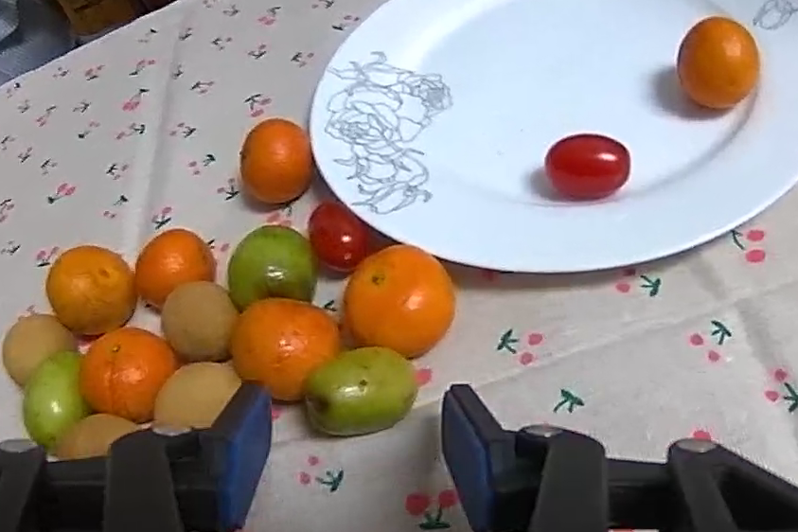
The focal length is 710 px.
With respect to the white plate seen at (x=438, y=111), the cherry tomato seen at (x=586, y=167) is positioned to the right in the frame.
If the robot picked up the small orange seen at (x=718, y=56), it would carry it to the white plate seen at (x=438, y=111) by moving it to the left in the frame.
the depth move for the white plate seen at (x=438, y=111) to reach the green fruit seen at (x=364, y=389), relative to the camera, is closer
The small orange seen at (x=718, y=56), compared to the orange fruit seen at (x=280, y=338), appears on the right side in the image.
The way the orange fruit seen at (x=280, y=338) must go, vertically in the frame, to land at the white plate seen at (x=438, y=111) is up.
